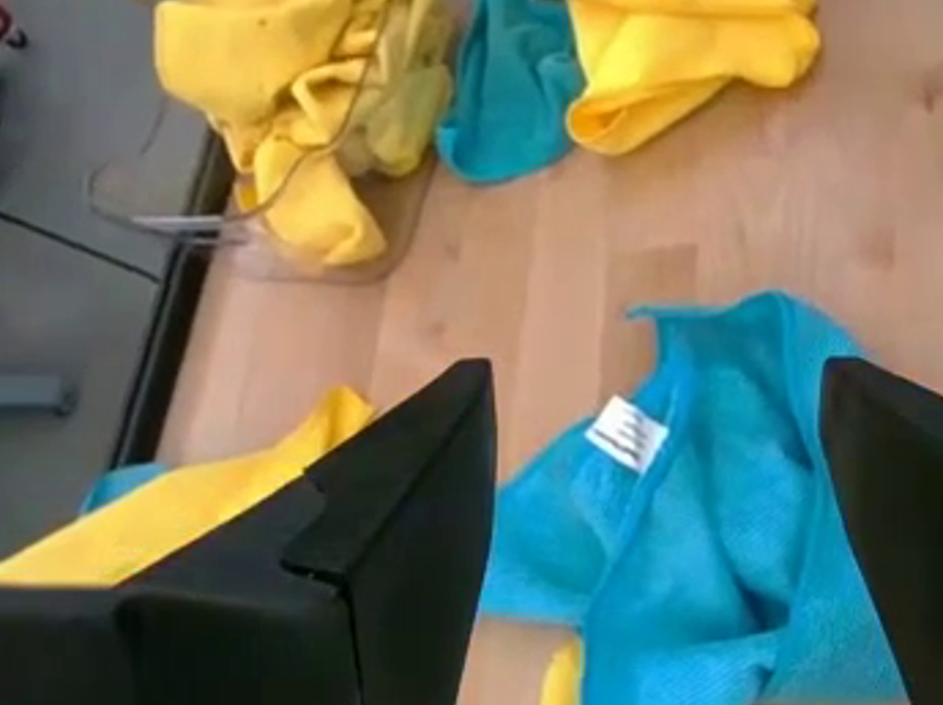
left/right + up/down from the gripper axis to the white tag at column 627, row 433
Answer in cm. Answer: Right by 0.9 cm / down by 12.2 cm.
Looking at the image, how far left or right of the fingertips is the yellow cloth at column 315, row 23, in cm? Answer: Left by 15.6 cm.
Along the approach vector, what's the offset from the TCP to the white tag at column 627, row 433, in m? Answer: 0.199 m.
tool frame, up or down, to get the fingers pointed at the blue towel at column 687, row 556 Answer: Down.
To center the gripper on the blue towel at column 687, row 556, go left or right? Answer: Right.
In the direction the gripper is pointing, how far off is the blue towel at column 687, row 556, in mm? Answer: 174 mm.
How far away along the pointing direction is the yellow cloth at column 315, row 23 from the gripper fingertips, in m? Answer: 0.411 m.
